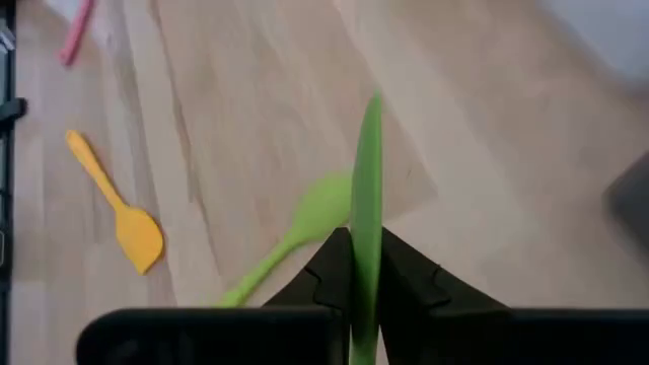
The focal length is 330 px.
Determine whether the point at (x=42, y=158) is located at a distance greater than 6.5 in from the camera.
yes
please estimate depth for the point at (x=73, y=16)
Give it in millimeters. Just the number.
458
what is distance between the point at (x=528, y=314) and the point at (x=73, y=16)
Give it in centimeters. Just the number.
61.9
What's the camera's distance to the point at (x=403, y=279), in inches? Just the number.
2.7
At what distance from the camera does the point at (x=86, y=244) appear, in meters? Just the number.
0.327
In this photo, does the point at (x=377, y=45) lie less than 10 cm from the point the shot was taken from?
no
